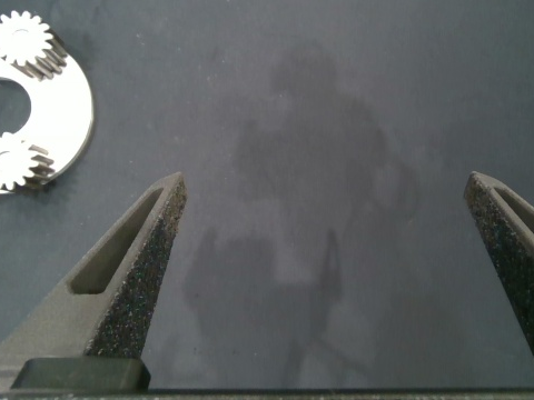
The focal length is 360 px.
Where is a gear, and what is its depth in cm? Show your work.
Position in the image: (31, 49)
Edge pixels: (11, 63), (48, 27)
Size in the image = √((48 − 11)² + (63 − 27)²) = 52 px
Real size ≈ 4.0 cm
Distance = focal length × real size ÷ size in the image = 360 × 4.0 ÷ 52 = 27.7 cm
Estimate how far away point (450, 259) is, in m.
0.337
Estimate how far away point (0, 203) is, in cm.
28.7
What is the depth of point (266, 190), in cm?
31.8
